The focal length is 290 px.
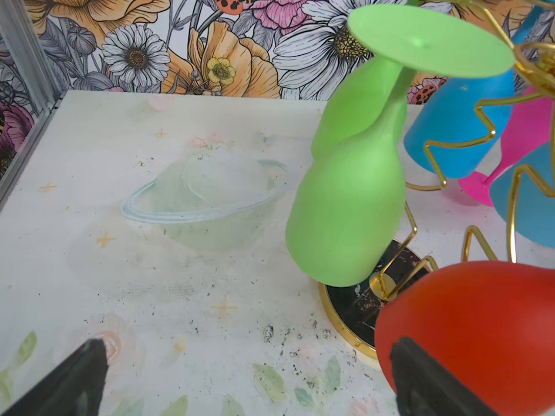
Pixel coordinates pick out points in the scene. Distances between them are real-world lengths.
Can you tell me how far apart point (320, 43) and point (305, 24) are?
0.050 meters

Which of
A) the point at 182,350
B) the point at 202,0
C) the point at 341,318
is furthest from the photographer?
the point at 202,0

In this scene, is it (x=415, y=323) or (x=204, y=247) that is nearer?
(x=415, y=323)

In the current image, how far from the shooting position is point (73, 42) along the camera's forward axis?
0.508 metres

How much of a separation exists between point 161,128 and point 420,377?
21.23 inches

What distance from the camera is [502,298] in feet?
0.504

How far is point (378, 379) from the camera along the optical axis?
1.150ft

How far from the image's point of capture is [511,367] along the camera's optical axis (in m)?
0.151

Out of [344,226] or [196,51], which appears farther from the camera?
[196,51]

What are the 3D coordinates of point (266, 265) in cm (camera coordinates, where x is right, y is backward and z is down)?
(-1.8, -40.5, 7.1)

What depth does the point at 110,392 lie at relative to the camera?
11.56 inches

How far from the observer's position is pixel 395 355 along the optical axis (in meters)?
0.110

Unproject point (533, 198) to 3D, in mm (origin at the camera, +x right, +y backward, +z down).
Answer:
(240, -304, -10)

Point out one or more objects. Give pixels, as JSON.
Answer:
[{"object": "hanging red wine glass", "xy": [498, 335]}]

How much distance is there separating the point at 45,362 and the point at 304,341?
280mm

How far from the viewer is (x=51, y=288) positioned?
335 millimetres

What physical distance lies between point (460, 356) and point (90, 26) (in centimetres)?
66.9

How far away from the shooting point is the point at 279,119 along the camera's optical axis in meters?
0.597
